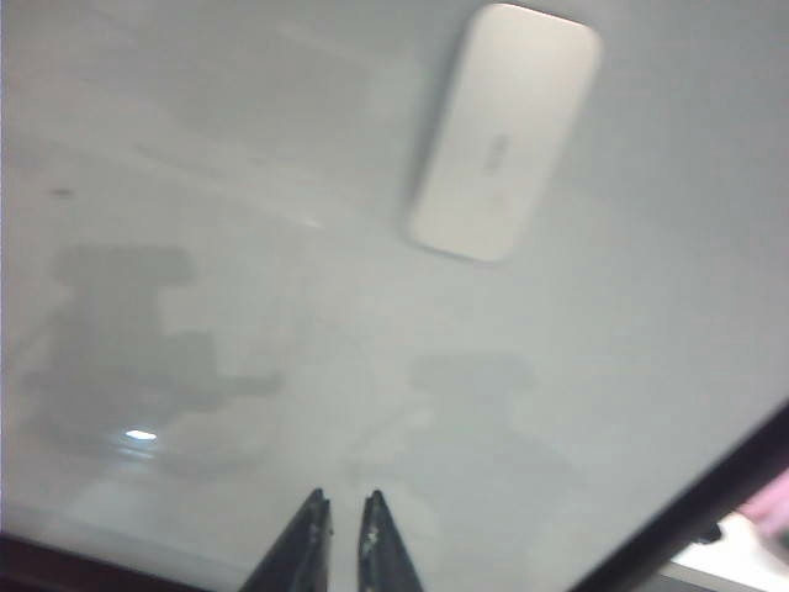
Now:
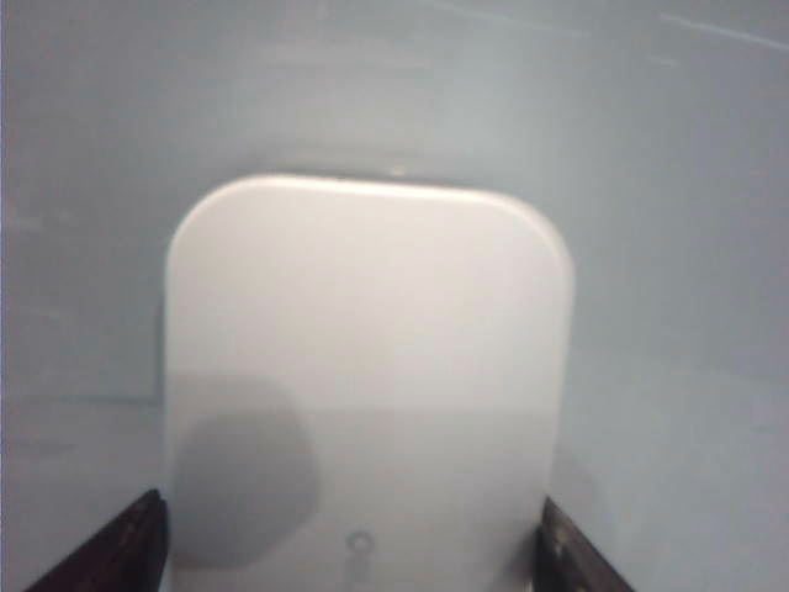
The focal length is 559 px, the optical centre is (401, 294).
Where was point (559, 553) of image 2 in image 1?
on the gripper
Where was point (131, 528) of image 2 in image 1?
on the gripper
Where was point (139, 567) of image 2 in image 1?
on the gripper
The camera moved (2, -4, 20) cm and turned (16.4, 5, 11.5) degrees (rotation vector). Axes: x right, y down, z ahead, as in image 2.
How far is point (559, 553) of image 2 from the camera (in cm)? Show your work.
Same point in image 1: it moves with the camera, so can't triangulate
Depth by eye ~ 8.9 cm
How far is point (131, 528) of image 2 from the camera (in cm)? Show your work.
Same point in image 1: it moves with the camera, so can't triangulate
Depth by eye ~ 8.8 cm
